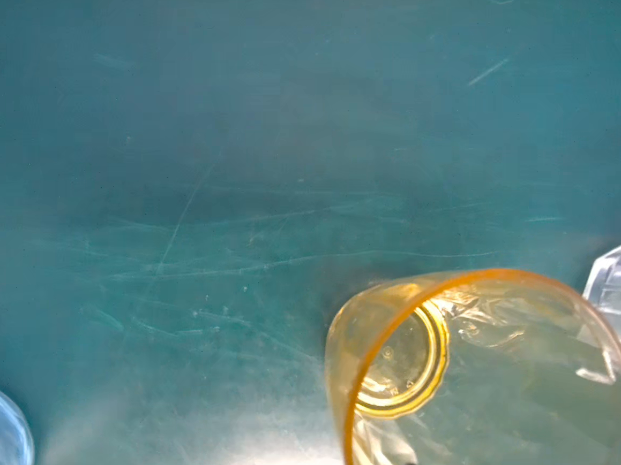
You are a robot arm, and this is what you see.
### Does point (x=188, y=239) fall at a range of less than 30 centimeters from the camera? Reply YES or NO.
YES

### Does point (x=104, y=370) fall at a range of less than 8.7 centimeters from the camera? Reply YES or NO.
NO

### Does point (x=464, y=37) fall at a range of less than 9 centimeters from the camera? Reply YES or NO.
NO

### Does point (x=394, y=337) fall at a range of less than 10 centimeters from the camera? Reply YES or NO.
NO

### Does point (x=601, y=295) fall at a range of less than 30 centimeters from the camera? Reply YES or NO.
YES

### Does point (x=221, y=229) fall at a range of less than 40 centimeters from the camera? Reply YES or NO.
YES

